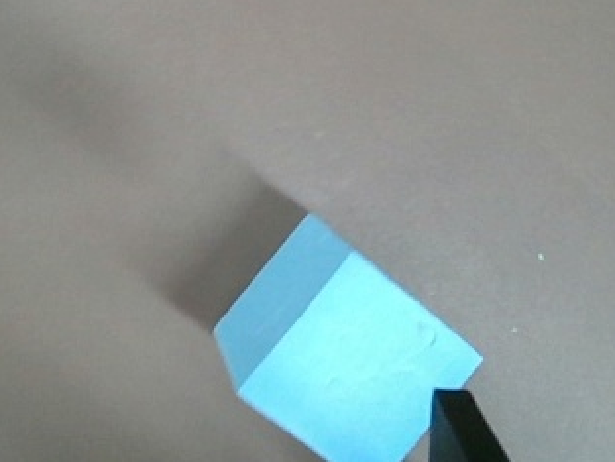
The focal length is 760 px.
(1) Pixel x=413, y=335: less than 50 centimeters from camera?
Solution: Yes.
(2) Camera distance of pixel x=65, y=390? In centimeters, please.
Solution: 29.3
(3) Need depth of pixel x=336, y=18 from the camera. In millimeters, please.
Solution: 287
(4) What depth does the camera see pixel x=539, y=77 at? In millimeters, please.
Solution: 313
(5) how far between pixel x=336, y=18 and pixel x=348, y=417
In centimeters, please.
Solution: 14.4
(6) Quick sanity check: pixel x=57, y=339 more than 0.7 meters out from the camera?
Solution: No.
